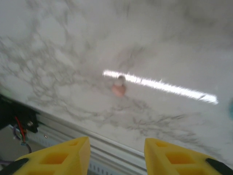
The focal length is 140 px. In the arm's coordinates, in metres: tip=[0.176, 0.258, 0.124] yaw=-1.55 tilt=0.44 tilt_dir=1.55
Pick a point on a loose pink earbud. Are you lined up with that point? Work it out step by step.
Loose pink earbud: pixel (118, 89)
Spot straight below the gripper: (154, 81)
Gap right in the picture ~ -0.046 m
Gap up in the picture ~ -0.015 m
Picture right, in the arm's axes = (cos(yaw), sin(yaw)) = (cos(-1.55), sin(-1.55)) = (0.021, -1.000)
Picture up, in the arm's axes = (-sin(yaw), cos(yaw)) = (1.000, 0.021)
Move = gap right * picture right + gap up * picture up = -0.046 * (0.021, -1.000) + (-0.015) * (1.000, 0.021) = (-0.016, 0.046) m
New position = tip + move = (0.176, 0.258) + (-0.016, 0.046) = (0.160, 0.304) m
Length of the move = sqrt((-0.016)**2 + 0.046**2) = 0.049 m
Lined up (within 0.02 m)? 0.049 >= 0.02, so no
